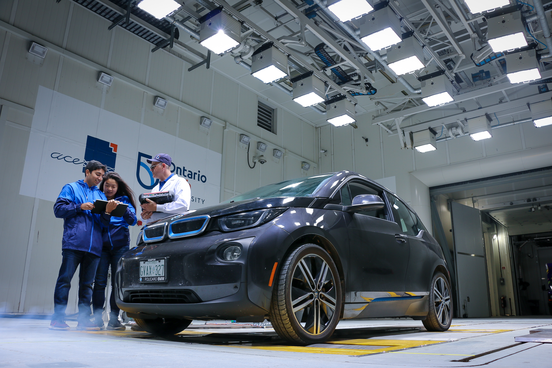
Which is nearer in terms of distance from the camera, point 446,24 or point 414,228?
point 414,228

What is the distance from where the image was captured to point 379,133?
1297cm

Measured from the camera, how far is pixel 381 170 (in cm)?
1272

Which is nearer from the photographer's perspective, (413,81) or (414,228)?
(414,228)

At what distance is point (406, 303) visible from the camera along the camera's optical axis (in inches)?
127

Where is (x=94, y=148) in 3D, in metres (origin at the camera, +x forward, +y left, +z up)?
(7.83, 3.47, 0.68)

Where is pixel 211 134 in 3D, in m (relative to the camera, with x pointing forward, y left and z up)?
(10.44, 1.65, 1.26)

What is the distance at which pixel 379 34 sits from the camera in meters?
6.76

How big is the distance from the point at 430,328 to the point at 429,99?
635cm

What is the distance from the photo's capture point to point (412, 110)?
33.7 feet

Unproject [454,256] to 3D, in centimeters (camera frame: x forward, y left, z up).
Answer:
(1167, -510, -206)

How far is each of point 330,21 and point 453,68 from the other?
322 centimetres

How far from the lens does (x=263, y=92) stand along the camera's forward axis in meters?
12.2

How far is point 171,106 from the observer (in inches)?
376

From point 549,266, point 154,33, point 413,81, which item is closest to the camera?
point 154,33

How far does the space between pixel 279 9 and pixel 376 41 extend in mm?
2840

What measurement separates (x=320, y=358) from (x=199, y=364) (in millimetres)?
532

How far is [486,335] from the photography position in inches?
121

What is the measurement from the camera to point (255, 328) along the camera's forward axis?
4.52 metres

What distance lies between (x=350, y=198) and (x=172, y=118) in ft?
23.6

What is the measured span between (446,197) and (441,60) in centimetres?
620

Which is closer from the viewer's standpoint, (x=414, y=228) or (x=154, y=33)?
(x=414, y=228)

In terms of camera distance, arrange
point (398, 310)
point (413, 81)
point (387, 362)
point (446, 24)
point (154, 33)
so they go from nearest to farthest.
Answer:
point (387, 362), point (398, 310), point (446, 24), point (154, 33), point (413, 81)
